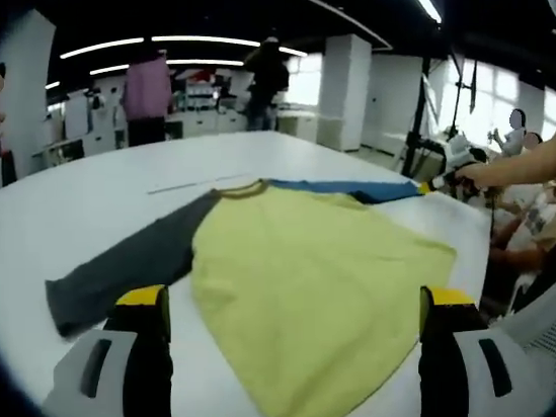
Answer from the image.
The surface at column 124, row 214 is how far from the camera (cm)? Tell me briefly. Somewhere near 34.1 cm.
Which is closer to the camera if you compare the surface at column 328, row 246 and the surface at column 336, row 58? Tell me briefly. The nearer one is the surface at column 328, row 246.
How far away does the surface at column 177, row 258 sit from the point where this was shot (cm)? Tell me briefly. 26.0 cm or so.
